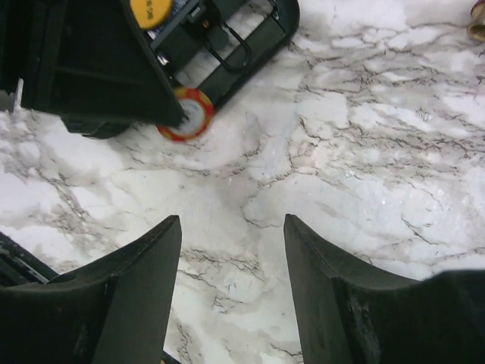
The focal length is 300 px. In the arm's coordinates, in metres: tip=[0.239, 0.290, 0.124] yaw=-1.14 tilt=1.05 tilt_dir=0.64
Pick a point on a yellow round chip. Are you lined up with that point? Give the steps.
Yellow round chip: at (152, 11)
Spot straight below the gripper: (283, 224)
Offset right in the image ~ -0.106 m
Offset up in the image ~ 0.197 m
Image right, in the arm's axes = (cos(yaw), sin(yaw)) = (cos(-1.14), sin(-1.14)) = (0.418, -0.909)
Image up, in the arm's axes = (-sin(yaw), cos(yaw)) = (0.909, 0.418)
Move = offset right * image right + offset up * image up = -0.106 * (0.418, -0.909) + 0.197 * (0.909, 0.418) = (0.135, 0.179) m
Goal = tip + move = (0.239, 0.290) + (0.135, 0.179) = (0.374, 0.469) m
Distance to move = sqrt(0.135**2 + 0.179**2) = 0.224 m
Lined up (within 0.02 m)? 0.224 >= 0.02, so no
